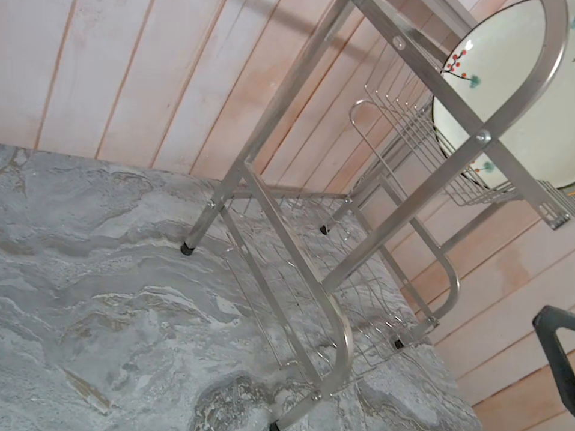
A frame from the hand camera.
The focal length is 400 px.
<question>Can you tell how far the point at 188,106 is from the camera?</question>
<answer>549 mm</answer>
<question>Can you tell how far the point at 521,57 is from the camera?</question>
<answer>468 mm</answer>
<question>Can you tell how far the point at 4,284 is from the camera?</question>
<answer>352 mm</answer>
